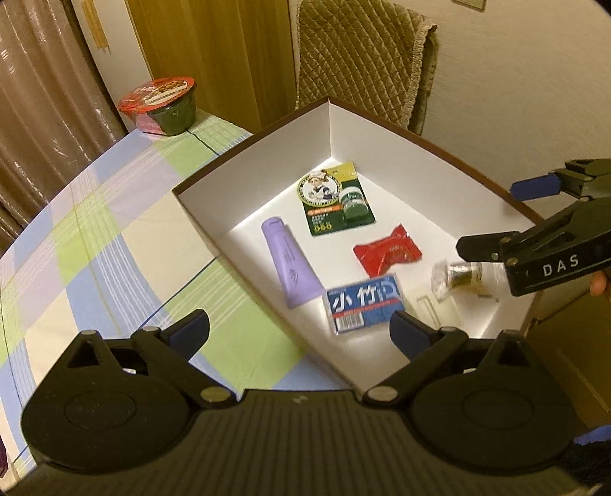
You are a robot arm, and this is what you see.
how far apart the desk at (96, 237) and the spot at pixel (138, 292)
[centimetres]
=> ~17 centimetres
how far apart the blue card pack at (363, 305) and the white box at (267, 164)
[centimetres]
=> ~21 centimetres
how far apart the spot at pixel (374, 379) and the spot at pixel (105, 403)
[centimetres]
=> ~28 centimetres
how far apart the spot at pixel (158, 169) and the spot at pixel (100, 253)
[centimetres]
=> ~19 centimetres
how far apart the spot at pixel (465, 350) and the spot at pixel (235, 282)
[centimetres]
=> ~30 centimetres
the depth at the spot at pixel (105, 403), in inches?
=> 2 inches from the camera.
